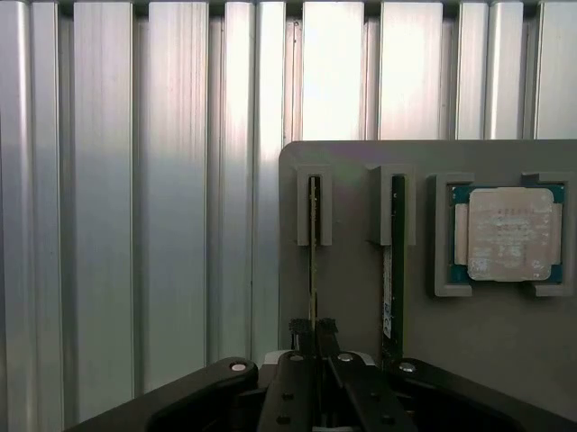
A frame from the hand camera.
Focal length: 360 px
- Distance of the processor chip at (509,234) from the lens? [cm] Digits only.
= 16.2
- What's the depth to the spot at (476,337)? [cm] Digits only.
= 17.7
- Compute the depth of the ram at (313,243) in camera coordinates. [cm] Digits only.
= 15.6
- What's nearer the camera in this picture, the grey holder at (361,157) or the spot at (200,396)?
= spot at (200,396)
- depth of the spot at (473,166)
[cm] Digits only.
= 17.4
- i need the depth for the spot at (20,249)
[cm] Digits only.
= 19.1
